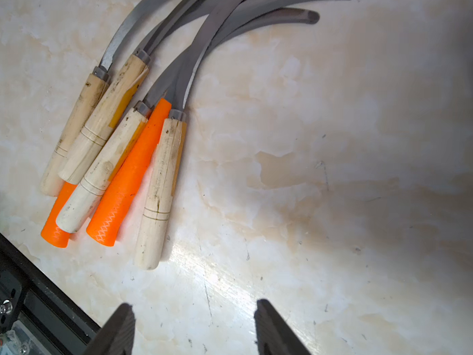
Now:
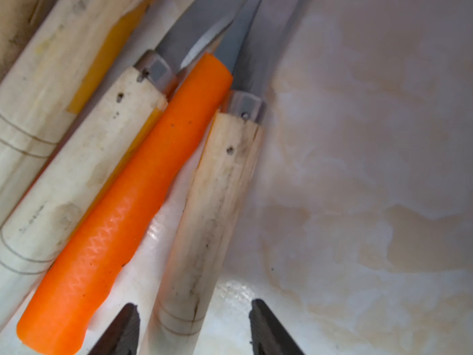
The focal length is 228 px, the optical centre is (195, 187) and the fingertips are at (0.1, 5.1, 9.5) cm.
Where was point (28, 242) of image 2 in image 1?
[92, 177]
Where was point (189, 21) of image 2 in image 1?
[155, 87]
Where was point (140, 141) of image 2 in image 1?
[136, 135]
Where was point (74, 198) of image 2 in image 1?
[110, 159]
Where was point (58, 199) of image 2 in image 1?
[104, 159]
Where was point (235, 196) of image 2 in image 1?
[171, 151]
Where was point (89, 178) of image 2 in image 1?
[115, 150]
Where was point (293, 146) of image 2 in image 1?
[205, 131]
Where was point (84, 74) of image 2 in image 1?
[114, 112]
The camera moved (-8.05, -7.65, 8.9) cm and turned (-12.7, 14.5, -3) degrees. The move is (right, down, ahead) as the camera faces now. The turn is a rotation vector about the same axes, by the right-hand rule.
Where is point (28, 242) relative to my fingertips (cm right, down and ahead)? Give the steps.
Same point in image 1: (92, 177)
Lens distortion: small
Corrected for the turn = (92, 177) rotated by (12.7, -14.5, 3) degrees = (7, 110)
Disparity in y = 110 - 242 = -132 px
Pixels from centre = 110 - 187 = -77 px
Depth = (focal length × move down - pixels from centre × move ahead) / disparity = (228 × (-7.65) - (-77) × 8.9) / (-132) = (-1744.2 - (-685.3)) / (-132) = -1058.9 / (-132) = 8.0 cm
Right of the camera = (x - centre x) × depth / focal length = (28 - 195) × 8.0 / 228 = -5.9 cm
Down from the camera = (y - centre y) × depth / focal length = (242 - 187) × 8.0 / 228 = 1.9 cm
Offset = (right, down, depth) - fingertips = (-5.9, 1.9, 8.0) - (0.1, 5.1, 9.5) = (-6.0, -3.2, -1.5) cm
Between the fingers? no
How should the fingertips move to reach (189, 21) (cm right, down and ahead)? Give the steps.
Same point in image 1: (155, 87)
Lens distortion: small
Corrected for the turn = (155, 87) rotated by (12.7, -14.5, 3) degrees = (88, 2)
Disparity in x = 88 - 189 = -101 px
Pixels from centre = 88 - 195 = -107 px
Depth = (focal length × move right - pixels from centre × move ahead) / disparity = (228 × (-8.05) - (-107) × 8.9) / (-101) = (-1835.4 - (-952.3)) / (-101) = -883.1 / (-101) = 8.7 cm
Right of the camera ≈ -0.2 cm
Down from the camera ≈ -5.8 cm
Offset = (right, down, depth) - fingertips = (-0.2, -5.8, 8.7) - (0.1, 5.1, 9.5) = (-0.3, -10.9, -0.8) cm
Between the fingers? no
